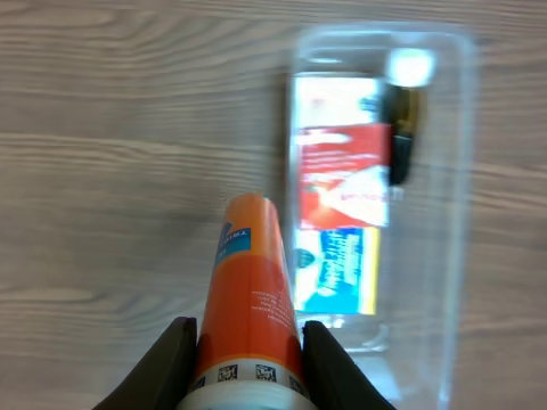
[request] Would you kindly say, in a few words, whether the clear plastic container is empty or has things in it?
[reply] Has things in it
[request] Give me the range from the camera to the point at (374,224). Answer in centimetres. Number only.
[reply] 32.0
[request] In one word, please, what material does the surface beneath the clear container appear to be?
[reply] Wood
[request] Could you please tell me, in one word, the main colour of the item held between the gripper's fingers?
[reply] Orange
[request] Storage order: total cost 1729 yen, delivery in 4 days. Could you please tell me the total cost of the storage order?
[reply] The total cost of the storage order is 1729 yen.
